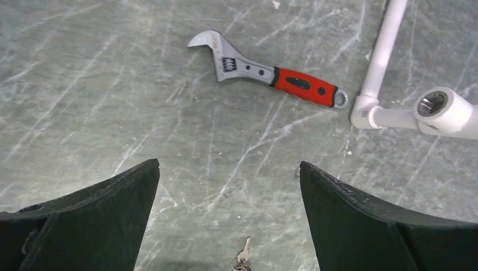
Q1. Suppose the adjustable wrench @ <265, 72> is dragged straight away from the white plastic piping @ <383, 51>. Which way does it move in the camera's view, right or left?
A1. left

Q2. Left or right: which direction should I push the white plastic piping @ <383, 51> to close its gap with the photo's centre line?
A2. left

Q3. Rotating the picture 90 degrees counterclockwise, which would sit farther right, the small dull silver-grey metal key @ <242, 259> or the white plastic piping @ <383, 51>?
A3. the small dull silver-grey metal key

